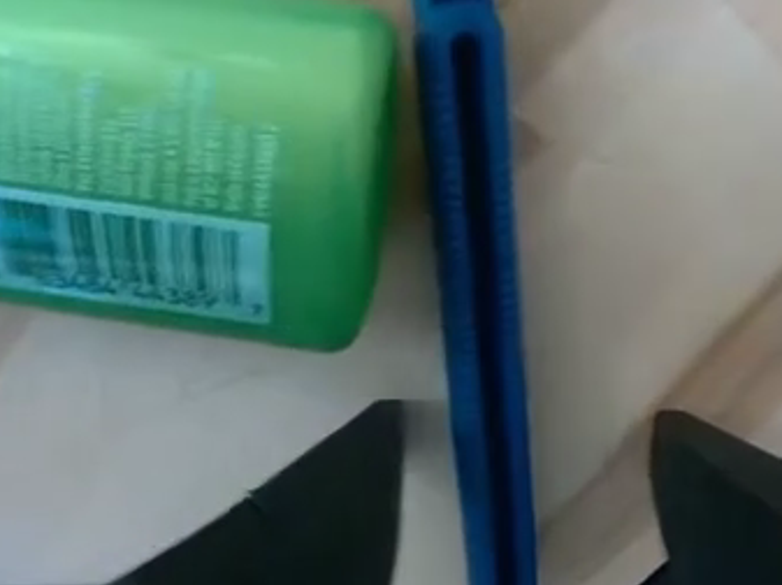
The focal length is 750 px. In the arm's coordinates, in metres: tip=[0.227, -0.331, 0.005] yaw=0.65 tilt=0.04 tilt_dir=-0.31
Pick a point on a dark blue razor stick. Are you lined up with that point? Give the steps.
Dark blue razor stick: at (476, 298)
Where the gripper would land: (528, 435)
Offset right in the picture ≈ -0.008 m
Offset up in the picture ≈ 0.026 m
Picture right, in the arm's axes = (cos(yaw), sin(yaw)) = (cos(0.65), sin(0.65)) = (0.796, 0.605)
Picture up, in the arm's axes = (-sin(yaw), cos(yaw)) = (-0.605, 0.796)
Move = offset right * picture right + offset up * picture up = -0.008 * (0.796, 0.605) + 0.026 * (-0.605, 0.796) = (-0.022, 0.016) m
Target = tip + move = (0.227, -0.331) + (-0.022, 0.016) = (0.205, -0.315) m
Distance to move = sqrt((-0.022)^2 + 0.016^2) = 0.027 m
Lined up (within 0.02 m)? 0.027 >= 0.02, so no
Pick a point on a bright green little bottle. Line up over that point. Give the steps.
Bright green little bottle: at (35, 135)
Where the gripper would land: (528, 435)
Offset right in the picture ≈ -0.050 m
Offset up in the picture ≈ 0.047 m
Picture right, in the arm's axes = (cos(yaw), sin(yaw)) = (cos(0.65), sin(0.65)) = (0.796, 0.605)
Picture up, in the arm's axes = (-sin(yaw), cos(yaw)) = (-0.605, 0.796)
Move = offset right * picture right + offset up * picture up = -0.050 * (0.796, 0.605) + 0.047 * (-0.605, 0.796) = (-0.068, 0.007) m
Target = tip + move = (0.227, -0.331) + (-0.068, 0.007) = (0.159, -0.324) m
Distance to move = sqrt((-0.068)^2 + 0.007^2) = 0.068 m
Lined up already (within 0.02 m)? 0.068 >= 0.02, so no
